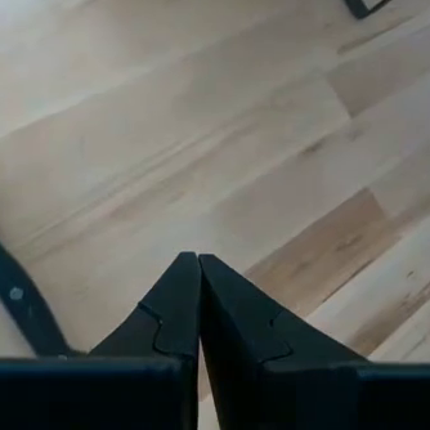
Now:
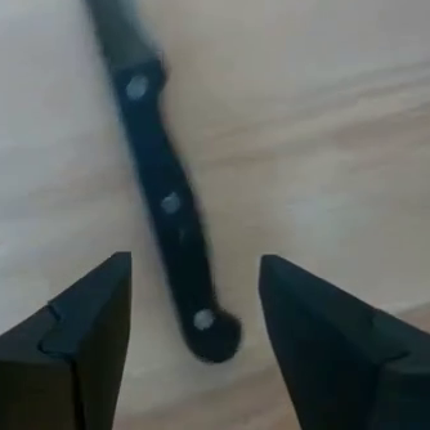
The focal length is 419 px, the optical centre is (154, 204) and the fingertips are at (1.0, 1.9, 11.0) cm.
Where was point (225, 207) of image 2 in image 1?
[55, 283]
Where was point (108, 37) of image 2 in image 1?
out of view
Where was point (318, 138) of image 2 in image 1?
[103, 219]
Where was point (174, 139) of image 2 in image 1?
[8, 251]
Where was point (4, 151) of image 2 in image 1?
out of view
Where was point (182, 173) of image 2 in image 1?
[21, 270]
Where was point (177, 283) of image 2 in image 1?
[37, 346]
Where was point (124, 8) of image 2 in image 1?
out of view
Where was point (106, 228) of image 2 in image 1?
out of view
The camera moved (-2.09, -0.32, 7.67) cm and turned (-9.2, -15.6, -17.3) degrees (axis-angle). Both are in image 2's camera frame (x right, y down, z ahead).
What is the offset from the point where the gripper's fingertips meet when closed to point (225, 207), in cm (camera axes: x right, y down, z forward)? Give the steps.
Match in image 1: (55, 283)
Lens distortion: small
Without the rotation = (55, 283) rotated by (9.2, 15.6, 17.3) degrees = (162, 199)
Disparity in x = 162 - 225 = -63 px
Pixels from centre = 162 - 154 = 8 px
Depth = (focal length * move right - pixels from centre * move ahead) / disparity = (419 * (-2.09) - 8 * 7.67) / (-63) = (-875.71 - 61.36) / (-63) = -937.07 / (-63) = 14.9 cm
Right of the camera = (x - centre x) * depth / focal length = (225 - 154) * 14.9 / 419 = 2.5 cm
Down from the camera = (y - centre y) * depth / focal length = (207 - 204) * 14.9 / 419 = 0.1 cm
Offset = (right, down, depth) - fingertips = (2.5, 0.1, 14.9) - (1.0, 1.9, 11.0) = (1.5, -1.8, 3.9) cm
Between the fingers? no
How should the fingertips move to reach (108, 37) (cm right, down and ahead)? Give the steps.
Match in image 1: out of view, so can't triangulate
Estimated depth: about 14.1 cm
Right of the camera = (x - centre x) * depth / focal length = (108 - 154) * 14.1 / 419 = -1.5 cm
Down from the camera = (y - centre y) * depth / focal length = (37 - 204) * 14.1 / 419 = -5.6 cm
Offset = (right, down, depth) - fingertips = (-1.5, -5.6, 14.1) - (1.0, 1.9, 11.0) = (-2.5, -7.5, 3.1) cm
Between the fingers? no
